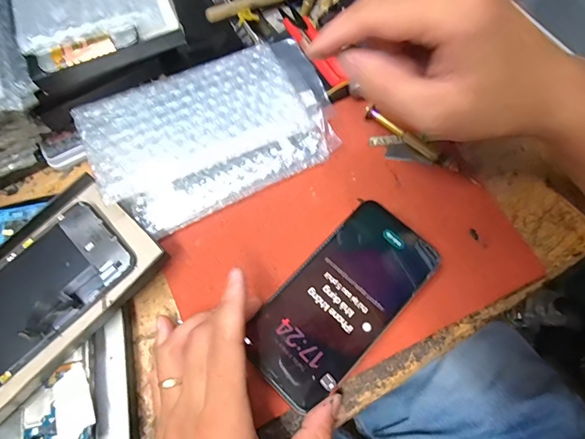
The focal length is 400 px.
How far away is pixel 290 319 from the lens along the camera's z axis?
271mm

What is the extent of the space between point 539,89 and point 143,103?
0.263 meters

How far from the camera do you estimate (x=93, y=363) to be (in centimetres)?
26.7

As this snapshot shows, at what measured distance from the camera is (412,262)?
28.6 cm

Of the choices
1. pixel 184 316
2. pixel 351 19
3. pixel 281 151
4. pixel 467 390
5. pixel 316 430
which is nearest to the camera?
pixel 351 19

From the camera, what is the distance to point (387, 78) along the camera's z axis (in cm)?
20.9

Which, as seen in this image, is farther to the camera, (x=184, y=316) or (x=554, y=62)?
(x=184, y=316)

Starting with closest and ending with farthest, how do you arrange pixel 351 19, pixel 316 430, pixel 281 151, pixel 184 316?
1. pixel 351 19
2. pixel 316 430
3. pixel 184 316
4. pixel 281 151

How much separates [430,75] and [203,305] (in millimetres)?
209

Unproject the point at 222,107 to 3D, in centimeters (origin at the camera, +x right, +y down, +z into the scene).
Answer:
(-5.4, -8.7, 30.9)

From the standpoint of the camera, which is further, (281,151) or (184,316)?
(281,151)

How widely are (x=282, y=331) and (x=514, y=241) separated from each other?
0.186 meters

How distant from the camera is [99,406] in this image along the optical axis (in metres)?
0.262

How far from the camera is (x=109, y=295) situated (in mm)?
273

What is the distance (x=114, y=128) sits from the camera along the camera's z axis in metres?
0.297

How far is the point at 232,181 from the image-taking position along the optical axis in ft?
1.003

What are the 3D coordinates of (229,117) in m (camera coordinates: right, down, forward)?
(-0.049, -0.079, 0.306)

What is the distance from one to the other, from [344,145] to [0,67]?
9.62 inches

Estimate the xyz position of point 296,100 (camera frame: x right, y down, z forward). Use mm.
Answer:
(3, -96, 320)

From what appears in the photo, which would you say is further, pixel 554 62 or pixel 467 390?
pixel 467 390

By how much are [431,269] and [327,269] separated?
75 millimetres

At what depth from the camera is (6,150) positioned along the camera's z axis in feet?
0.977

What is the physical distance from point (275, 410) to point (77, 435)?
12.3 centimetres
